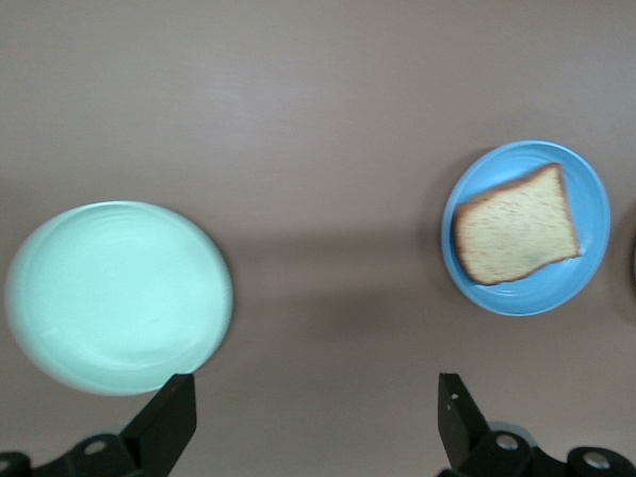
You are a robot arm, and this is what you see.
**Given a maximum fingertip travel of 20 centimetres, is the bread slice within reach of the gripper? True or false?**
false

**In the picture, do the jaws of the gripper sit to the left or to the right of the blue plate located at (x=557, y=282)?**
left

